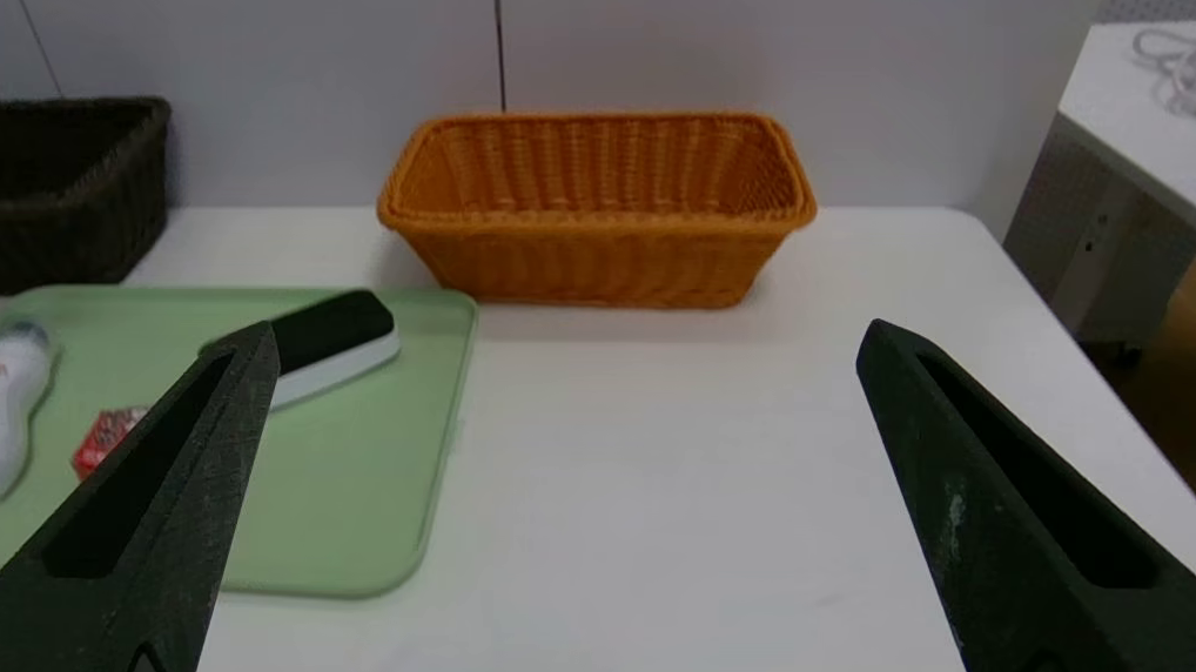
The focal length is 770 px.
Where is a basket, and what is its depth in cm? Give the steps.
Pixel: (611, 236)
Endpoints: (378, 210), (815, 210)
Span in the image = 815 − 378 = 437 px
Real span ≈ 28.1 cm
Depth = focal length × real span ÷ span in the image = 770 × 28.1 ÷ 437 = 49.5 cm
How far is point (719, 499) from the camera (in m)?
0.41
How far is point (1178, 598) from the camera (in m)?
0.07
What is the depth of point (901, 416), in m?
0.11
